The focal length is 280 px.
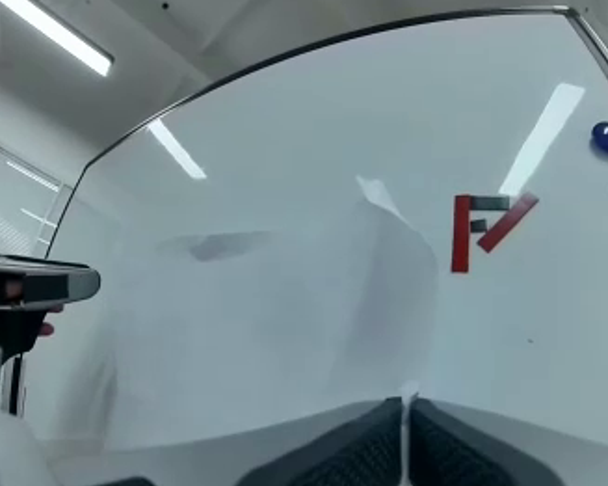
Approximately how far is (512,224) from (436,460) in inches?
5.67

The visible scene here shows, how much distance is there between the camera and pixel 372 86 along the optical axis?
0.274m

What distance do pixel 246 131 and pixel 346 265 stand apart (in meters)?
0.242

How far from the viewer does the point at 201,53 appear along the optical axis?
272.5 cm

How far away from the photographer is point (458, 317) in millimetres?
139

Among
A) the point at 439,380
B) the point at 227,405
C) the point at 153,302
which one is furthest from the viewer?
the point at 153,302

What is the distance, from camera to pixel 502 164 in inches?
6.39

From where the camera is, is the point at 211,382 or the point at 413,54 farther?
the point at 413,54

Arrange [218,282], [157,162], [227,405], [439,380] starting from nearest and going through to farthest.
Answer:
[439,380] → [227,405] → [218,282] → [157,162]

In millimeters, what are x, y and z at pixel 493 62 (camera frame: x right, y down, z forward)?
(172, -189, 210)

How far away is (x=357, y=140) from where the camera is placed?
0.244 meters

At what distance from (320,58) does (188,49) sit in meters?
3.129

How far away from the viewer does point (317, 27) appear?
2249 mm

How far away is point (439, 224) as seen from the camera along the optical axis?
17.0cm

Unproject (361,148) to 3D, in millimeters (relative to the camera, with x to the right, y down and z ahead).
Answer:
(47, -84, 238)

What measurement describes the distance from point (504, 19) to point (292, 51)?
0.309 metres

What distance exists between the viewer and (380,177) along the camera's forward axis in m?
0.213

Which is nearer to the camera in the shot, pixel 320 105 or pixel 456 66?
pixel 456 66

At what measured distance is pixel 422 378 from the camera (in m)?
0.136

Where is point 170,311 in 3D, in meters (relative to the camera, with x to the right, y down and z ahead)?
(-0.124, 0.060, 0.260)

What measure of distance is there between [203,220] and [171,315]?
0.102 metres

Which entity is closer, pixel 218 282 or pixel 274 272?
pixel 274 272

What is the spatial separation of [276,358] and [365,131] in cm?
20.2
